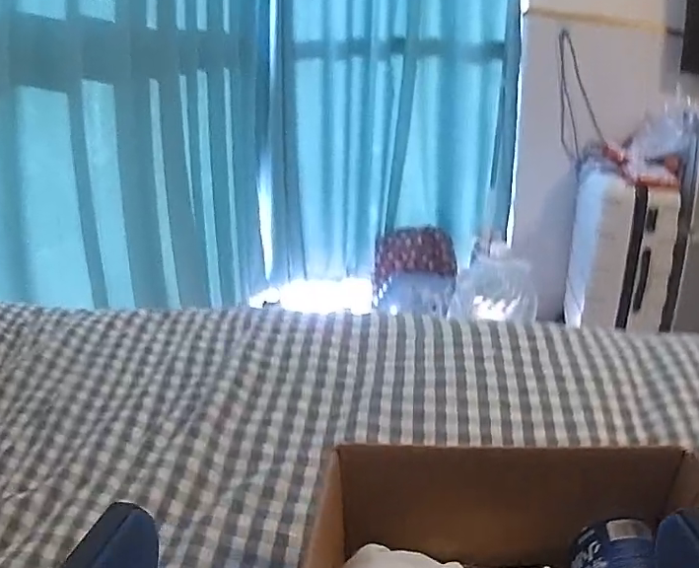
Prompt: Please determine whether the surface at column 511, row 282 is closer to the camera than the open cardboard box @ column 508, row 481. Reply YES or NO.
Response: NO.

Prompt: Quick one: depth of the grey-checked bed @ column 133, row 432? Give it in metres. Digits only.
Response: 0.49

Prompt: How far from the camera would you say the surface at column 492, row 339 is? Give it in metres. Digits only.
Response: 0.59

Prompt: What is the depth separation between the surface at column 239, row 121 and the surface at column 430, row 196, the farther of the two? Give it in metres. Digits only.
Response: 0.37

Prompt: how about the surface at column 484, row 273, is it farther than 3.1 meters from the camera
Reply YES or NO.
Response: NO.

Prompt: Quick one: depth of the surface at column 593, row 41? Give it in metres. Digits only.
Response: 1.91

